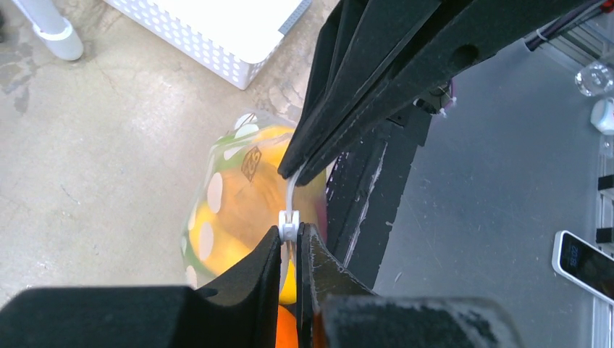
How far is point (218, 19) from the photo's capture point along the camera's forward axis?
45.8 centimetres

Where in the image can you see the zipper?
[289,190]

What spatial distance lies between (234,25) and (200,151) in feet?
0.678

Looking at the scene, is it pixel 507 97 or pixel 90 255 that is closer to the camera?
pixel 90 255

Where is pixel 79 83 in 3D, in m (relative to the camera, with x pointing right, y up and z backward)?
(-0.289, 0.115, -0.381)

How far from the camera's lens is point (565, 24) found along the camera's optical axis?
0.609 meters

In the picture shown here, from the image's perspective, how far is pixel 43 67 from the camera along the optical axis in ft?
1.228

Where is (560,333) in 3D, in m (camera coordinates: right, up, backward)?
(0.398, -0.250, -0.492)

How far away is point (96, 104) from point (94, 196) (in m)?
0.116

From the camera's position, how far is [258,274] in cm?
8.5

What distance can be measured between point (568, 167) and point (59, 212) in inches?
32.40

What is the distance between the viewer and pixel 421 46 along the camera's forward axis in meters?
0.097

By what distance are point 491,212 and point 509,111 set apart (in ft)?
0.708

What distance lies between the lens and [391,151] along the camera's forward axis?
0.485 meters

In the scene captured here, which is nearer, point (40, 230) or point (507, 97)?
point (40, 230)

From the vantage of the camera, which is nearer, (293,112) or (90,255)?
(90,255)

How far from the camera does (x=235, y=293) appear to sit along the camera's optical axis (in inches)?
2.70

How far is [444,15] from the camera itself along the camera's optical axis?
92 mm

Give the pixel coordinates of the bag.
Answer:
(227, 199)
